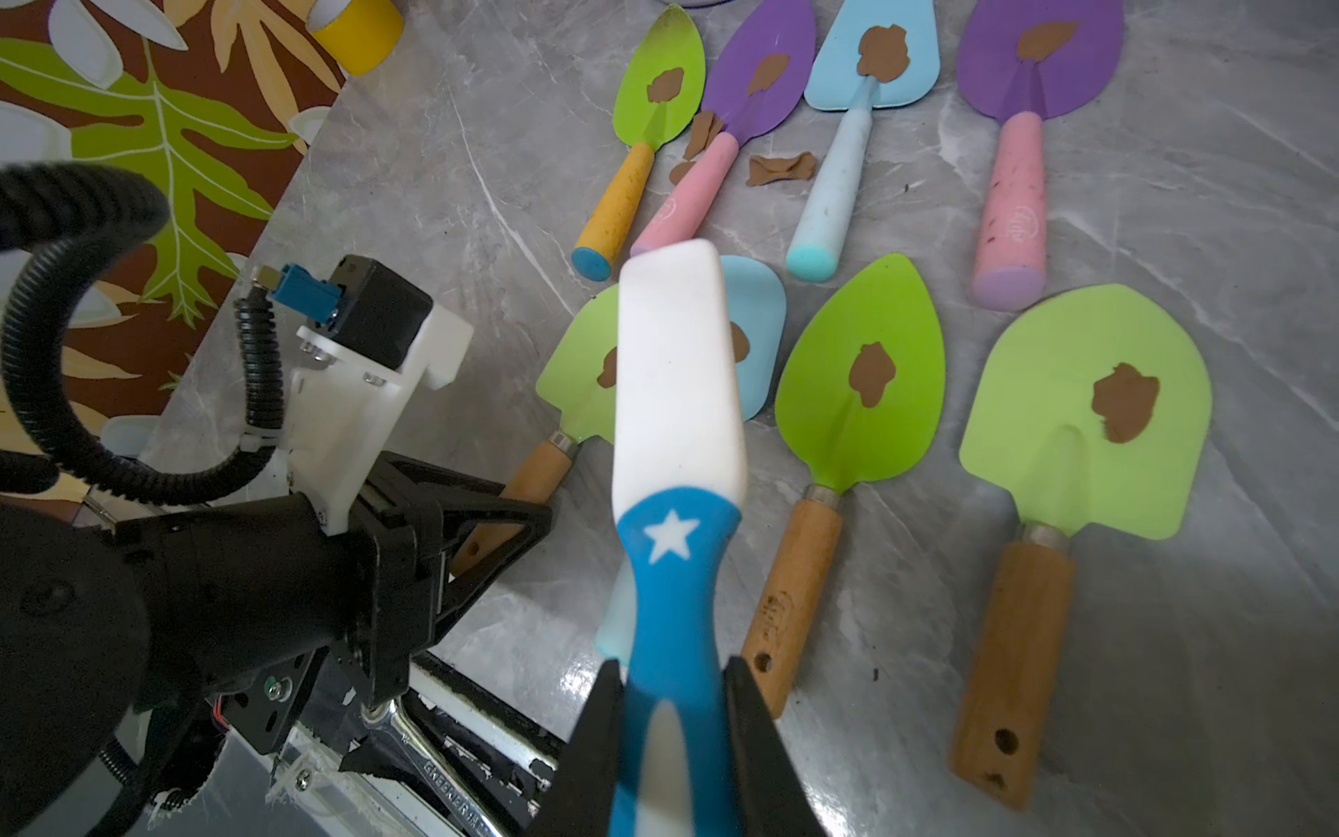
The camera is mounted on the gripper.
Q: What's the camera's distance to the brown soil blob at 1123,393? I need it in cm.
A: 18.8 centimetres.
